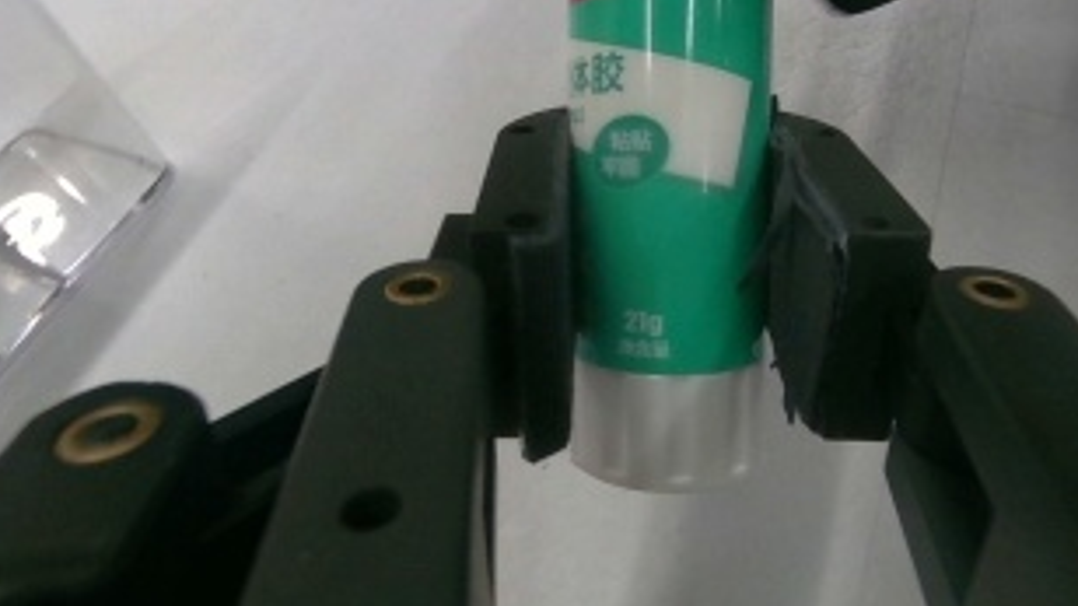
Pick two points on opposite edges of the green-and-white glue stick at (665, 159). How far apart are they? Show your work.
Actual size ≈ 2.2 cm
Opposite edges: (579, 159), (764, 159)
Apparent size = 764 - 579 = 185 px
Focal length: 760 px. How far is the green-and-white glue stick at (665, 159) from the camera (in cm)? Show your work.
Depth = focal length * actual size / apparent size = 760 * 2.2 / 185 = 9.0 cm
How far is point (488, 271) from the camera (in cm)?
7.8
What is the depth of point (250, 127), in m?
0.22
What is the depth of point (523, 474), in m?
0.15
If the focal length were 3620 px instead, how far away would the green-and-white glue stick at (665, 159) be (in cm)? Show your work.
Depth = focal length * actual size / apparent size = 3620 * 2.2 / 185 = 43.0 cm
